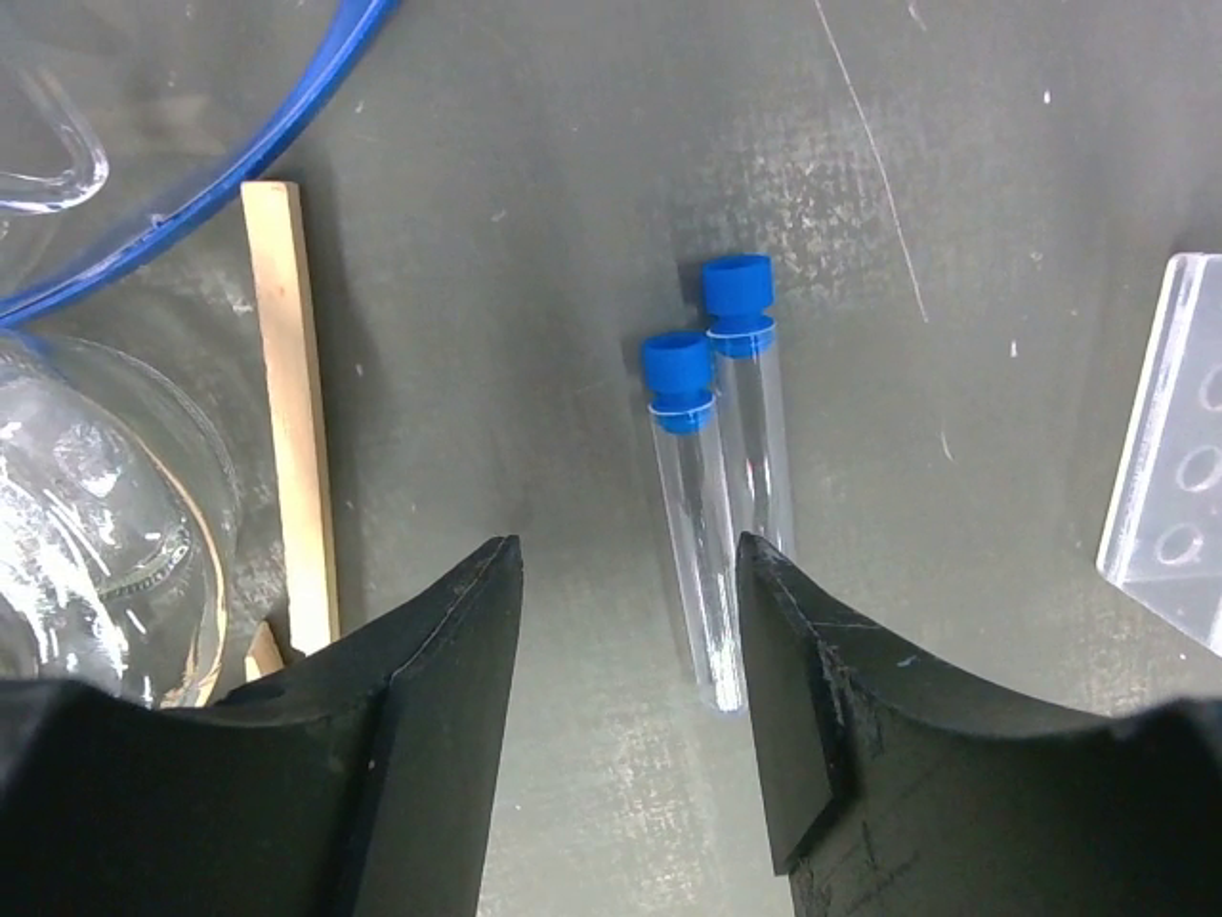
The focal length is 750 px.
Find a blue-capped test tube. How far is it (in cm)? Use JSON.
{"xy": [676, 358], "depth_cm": 13.6}
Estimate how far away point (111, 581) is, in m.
0.101
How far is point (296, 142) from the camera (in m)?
0.126
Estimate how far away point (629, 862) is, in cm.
19.4
